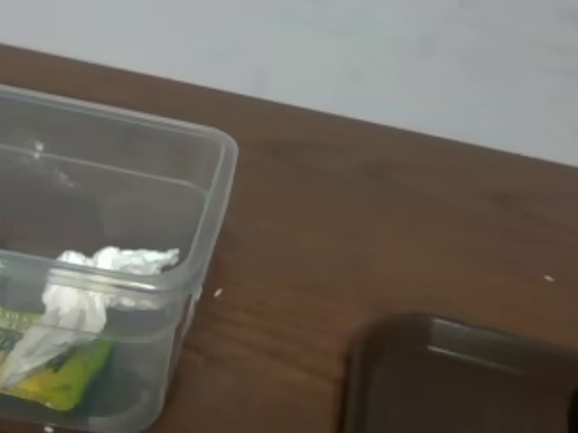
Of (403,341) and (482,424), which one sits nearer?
(482,424)

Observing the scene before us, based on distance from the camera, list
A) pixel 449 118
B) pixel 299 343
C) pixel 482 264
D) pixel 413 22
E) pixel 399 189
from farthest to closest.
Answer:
pixel 449 118, pixel 413 22, pixel 399 189, pixel 482 264, pixel 299 343

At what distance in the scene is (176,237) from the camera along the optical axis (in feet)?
1.19

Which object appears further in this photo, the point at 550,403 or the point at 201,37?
the point at 201,37

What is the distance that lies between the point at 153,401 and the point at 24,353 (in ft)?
0.19

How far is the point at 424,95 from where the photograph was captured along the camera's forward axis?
0.61 m

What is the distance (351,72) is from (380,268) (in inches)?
9.88

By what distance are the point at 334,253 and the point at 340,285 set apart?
3.5 cm

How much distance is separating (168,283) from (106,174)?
12.8 cm

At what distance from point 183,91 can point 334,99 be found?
0.486ft

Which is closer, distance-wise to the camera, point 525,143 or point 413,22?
point 413,22

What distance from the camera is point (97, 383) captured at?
0.27 metres

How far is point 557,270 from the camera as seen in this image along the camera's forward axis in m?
0.46

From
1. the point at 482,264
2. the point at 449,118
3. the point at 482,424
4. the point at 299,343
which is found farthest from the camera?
the point at 449,118

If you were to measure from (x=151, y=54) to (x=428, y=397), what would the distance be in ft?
1.42

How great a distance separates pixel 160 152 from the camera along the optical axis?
1.095ft

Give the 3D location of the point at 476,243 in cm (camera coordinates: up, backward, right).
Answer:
(-2.0, -47.3, 14.1)

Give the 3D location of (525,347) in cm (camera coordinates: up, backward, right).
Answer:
(-7.6, -36.9, 13.7)

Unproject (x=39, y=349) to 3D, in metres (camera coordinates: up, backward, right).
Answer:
(-0.056, -0.263, -0.105)

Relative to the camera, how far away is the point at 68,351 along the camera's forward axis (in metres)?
0.26

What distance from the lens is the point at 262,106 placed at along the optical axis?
60.9cm

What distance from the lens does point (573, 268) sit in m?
0.47

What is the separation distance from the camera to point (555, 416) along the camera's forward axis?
340 millimetres
